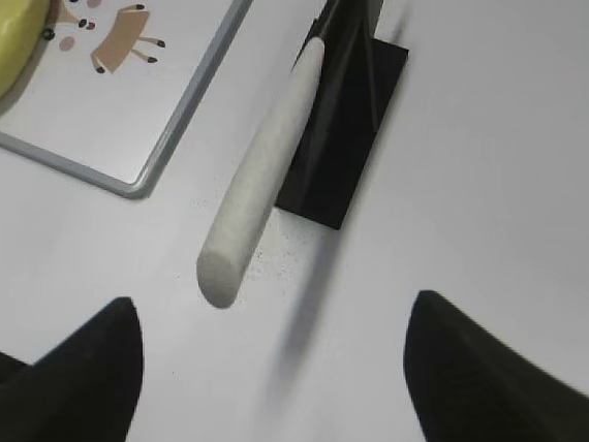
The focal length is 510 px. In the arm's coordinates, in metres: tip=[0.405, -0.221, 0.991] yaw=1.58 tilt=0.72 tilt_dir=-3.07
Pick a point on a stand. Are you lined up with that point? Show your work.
Stand: at (346, 124)
Going straight down, the gripper lands at: (288, 363)
Gap right in the image ≈ 0.043 m
Gap up in the image ≈ 0.163 m
Image right, in the arm's axes = (cos(yaw), sin(yaw)) = (cos(1.58), sin(1.58)) = (-0.009, 1.000)
Image up, in the arm's axes = (-sin(yaw), cos(yaw)) = (-1.000, -0.009)
Move = gap right · image right + gap up · image up = 0.043 · (-0.009, 1.000) + 0.163 · (-1.000, -0.009) = (-0.163, 0.042) m
New position = tip + move = (0.405, -0.221) + (-0.163, 0.042) = (0.242, -0.179) m
Length of the move = √((-0.163)² + 0.042²) = 0.168 m
Lined up (within 0.02 m)? 0.168 ≥ 0.02, so no
